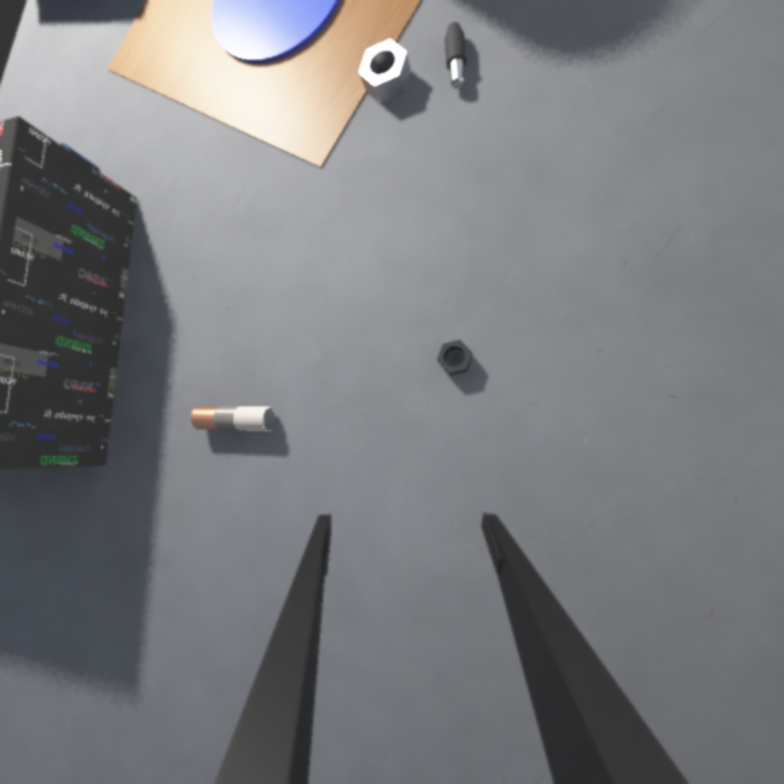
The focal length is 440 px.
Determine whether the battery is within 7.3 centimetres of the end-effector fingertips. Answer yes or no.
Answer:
no
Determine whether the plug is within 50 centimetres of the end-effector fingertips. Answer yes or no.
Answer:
yes
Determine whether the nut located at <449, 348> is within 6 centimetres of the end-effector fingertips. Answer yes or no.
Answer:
no
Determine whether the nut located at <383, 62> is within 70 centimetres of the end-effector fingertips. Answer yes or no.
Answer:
yes
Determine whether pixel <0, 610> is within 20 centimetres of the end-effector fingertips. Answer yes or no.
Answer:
no
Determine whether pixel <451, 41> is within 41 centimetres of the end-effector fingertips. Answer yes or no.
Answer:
yes
